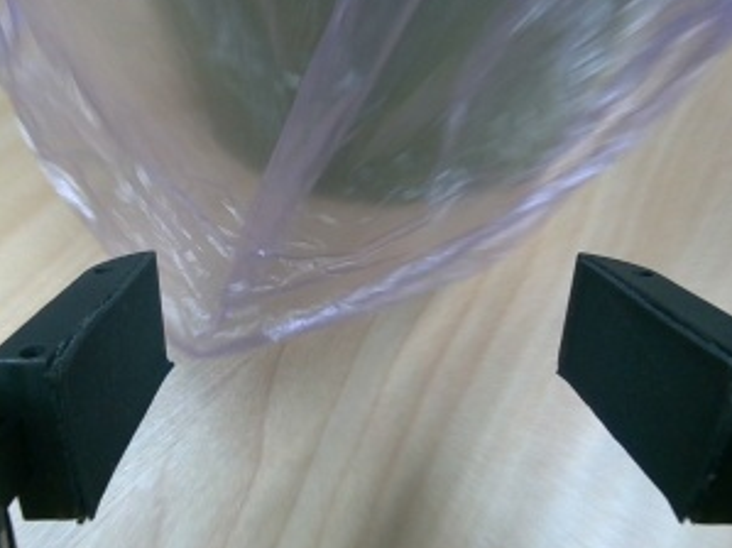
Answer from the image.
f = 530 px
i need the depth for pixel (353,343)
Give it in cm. Around 16.0 cm.
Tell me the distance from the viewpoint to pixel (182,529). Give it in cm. 13.1 cm, roughly.
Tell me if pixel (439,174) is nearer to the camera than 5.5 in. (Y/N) N.
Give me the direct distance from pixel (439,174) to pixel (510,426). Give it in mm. That's roughly 82 mm.
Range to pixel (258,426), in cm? I'd say 14.5 cm.
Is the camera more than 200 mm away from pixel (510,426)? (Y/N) N.
